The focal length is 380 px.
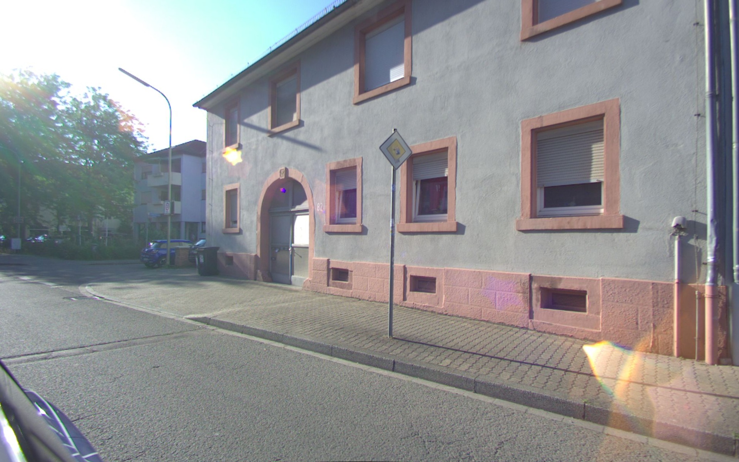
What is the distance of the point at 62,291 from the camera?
37.0ft

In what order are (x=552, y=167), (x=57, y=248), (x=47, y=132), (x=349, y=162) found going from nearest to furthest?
(x=552, y=167) < (x=349, y=162) < (x=57, y=248) < (x=47, y=132)

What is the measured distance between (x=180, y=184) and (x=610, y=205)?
39510 mm

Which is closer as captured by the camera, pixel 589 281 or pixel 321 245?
pixel 589 281

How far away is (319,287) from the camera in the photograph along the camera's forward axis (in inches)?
393

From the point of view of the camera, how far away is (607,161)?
5419 millimetres

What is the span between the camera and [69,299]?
375 inches

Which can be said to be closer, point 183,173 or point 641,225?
point 641,225

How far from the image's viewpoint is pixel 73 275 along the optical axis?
630 inches

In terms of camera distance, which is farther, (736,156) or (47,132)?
(47,132)

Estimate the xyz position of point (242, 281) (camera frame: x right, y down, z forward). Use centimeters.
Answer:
(-393, 163, 1249)

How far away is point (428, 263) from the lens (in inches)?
293

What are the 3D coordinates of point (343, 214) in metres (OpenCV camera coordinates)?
(-0.53, -0.39, 10.09)

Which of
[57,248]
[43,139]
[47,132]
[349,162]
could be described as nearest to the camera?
[349,162]

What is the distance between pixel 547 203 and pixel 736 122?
2312mm

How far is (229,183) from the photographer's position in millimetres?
14261

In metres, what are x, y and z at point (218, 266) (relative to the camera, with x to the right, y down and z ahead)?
(-5.60, 1.38, 14.76)

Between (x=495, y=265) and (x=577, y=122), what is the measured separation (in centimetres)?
246

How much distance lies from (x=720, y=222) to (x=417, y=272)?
4.48 m

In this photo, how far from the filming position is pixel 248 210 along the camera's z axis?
13.2 metres

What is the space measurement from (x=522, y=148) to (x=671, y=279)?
105 inches

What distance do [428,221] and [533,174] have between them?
2.14 m

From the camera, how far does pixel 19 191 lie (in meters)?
32.1
